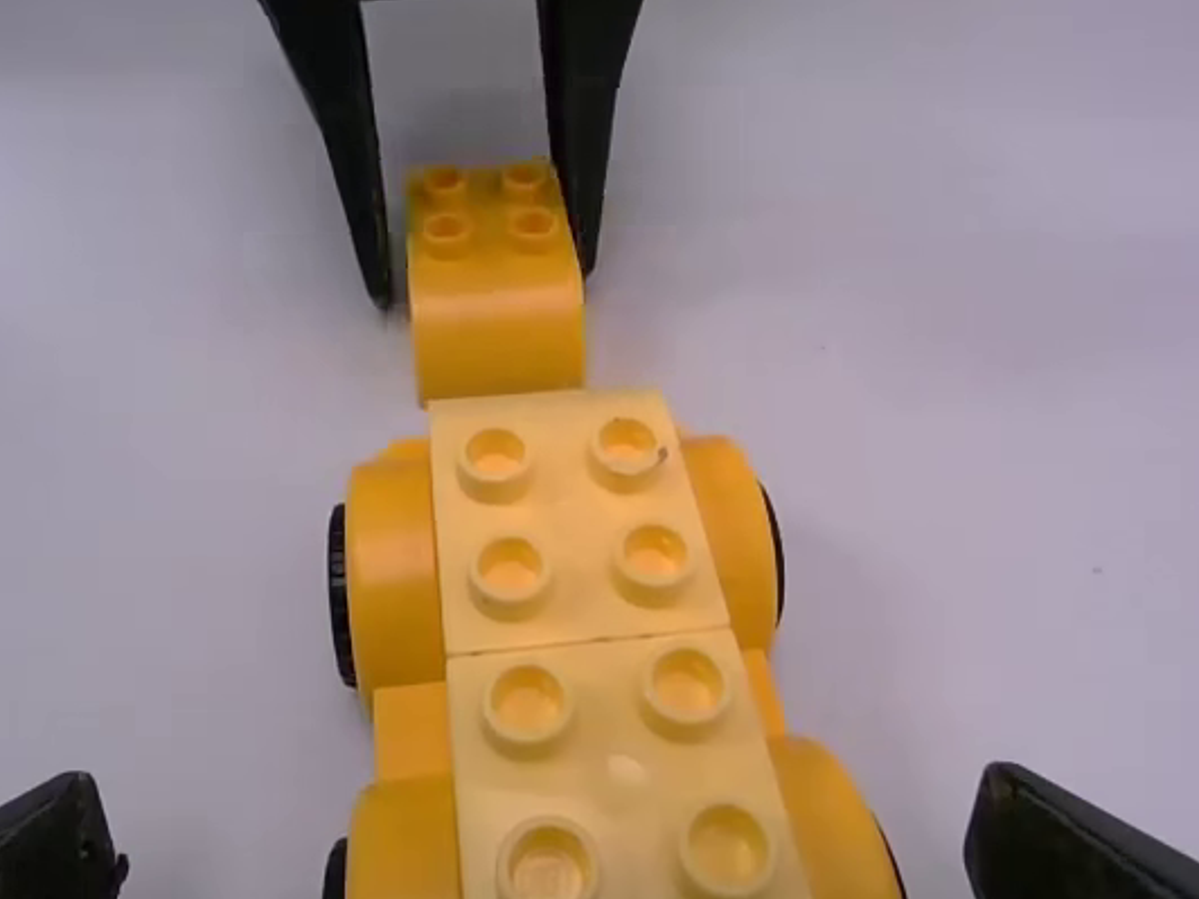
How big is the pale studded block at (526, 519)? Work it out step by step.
True span ≈ 3.1 cm
Edges: (435, 529), (695, 502)
Span in the image = √((695 - 435)² + (529 - 502)²) = 261 px
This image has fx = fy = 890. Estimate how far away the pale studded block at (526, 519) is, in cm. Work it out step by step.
Distance = focal length · true span / span in the image = 890 · 3.1 / 261 = 10.6 cm
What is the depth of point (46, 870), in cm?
8.3
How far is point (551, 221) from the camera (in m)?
0.166
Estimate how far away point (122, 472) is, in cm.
15.8
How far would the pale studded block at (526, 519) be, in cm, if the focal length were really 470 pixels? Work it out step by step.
Distance = focal length · true span / span in the image = 470 · 3.1 / 261 = 5.6 cm
